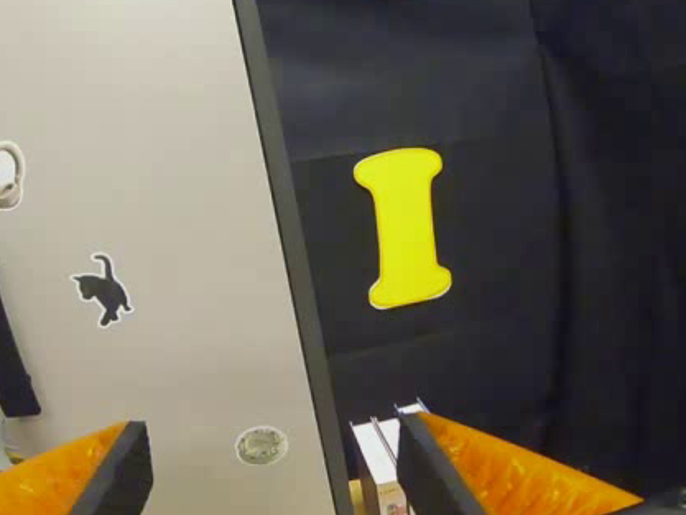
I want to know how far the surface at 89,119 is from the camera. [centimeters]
32.0 cm
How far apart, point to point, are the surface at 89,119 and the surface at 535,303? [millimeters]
914 mm
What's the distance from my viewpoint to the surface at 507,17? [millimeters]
874 mm
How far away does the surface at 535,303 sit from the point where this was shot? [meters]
1.007 m
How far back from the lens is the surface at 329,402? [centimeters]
41.6 cm
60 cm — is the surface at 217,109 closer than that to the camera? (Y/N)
Y
